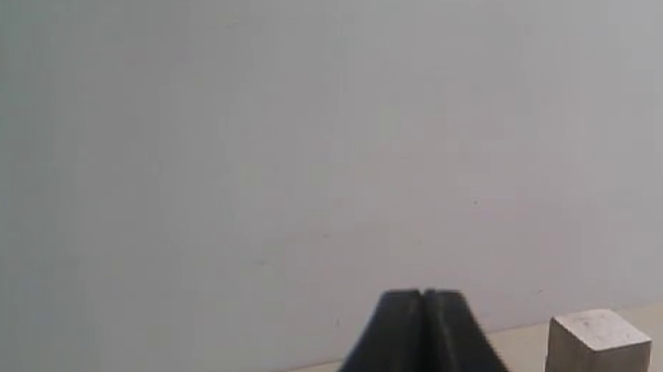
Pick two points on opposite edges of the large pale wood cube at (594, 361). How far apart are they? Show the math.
True size ≈ 5.7 cm
Opposite edges: (546, 358), (647, 366)
Size in pixels = √((647 - 546)² + (366 - 358)²) = 101 px
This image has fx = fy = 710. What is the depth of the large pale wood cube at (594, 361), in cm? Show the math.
Depth = focal length · true size / size in pixels = 710 · 5.7 / 101 = 40.1 cm
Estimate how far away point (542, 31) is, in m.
0.75
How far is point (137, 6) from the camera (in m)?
0.59
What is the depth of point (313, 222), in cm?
71.0
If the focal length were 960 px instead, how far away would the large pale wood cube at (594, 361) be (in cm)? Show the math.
Depth = focal length · true size / size in pixels = 960 · 5.7 / 101 = 54.2 cm
